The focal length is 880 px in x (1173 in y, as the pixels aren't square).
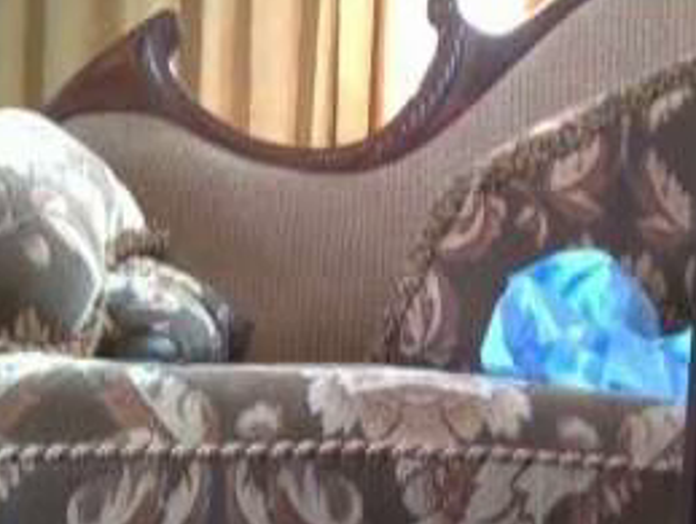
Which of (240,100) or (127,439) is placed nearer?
(127,439)

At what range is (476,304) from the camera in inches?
56.46

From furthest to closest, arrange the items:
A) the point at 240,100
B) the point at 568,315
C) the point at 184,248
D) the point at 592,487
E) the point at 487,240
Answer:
1. the point at 240,100
2. the point at 184,248
3. the point at 487,240
4. the point at 568,315
5. the point at 592,487

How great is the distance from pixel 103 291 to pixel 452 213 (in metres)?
0.571

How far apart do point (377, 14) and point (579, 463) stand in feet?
5.339

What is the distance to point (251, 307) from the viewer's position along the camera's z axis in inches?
67.00

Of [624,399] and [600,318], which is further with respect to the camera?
[600,318]

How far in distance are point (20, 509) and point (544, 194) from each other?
94.1 cm

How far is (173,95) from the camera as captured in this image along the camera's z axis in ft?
6.107

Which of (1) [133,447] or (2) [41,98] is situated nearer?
(1) [133,447]

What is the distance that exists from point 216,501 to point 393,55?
5.291ft

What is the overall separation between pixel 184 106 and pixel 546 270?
2.813ft

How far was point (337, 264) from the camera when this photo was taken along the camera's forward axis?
172.1 centimetres

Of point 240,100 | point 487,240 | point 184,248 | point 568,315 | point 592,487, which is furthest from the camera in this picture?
point 240,100

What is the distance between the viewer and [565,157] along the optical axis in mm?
1525

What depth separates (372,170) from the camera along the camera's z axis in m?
1.817

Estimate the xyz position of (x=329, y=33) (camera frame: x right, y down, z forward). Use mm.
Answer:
(-42, -451, 2371)

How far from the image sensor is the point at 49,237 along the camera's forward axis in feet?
3.823

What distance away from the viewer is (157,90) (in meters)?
1.864

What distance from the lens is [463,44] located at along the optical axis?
184.7 cm

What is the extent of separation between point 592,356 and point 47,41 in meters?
1.769

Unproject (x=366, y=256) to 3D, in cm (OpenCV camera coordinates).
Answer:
(4.2, -0.6, 172.7)

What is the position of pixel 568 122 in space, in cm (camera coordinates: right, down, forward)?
(39.8, -18.8, 155.0)
